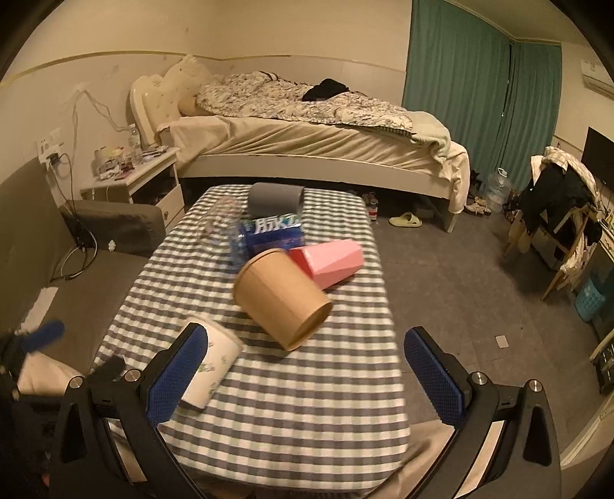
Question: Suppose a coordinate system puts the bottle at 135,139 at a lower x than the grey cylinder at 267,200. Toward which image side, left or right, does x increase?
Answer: Right

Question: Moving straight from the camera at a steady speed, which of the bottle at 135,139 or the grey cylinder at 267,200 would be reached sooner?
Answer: The grey cylinder

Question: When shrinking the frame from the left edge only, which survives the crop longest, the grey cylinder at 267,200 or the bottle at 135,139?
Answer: The grey cylinder

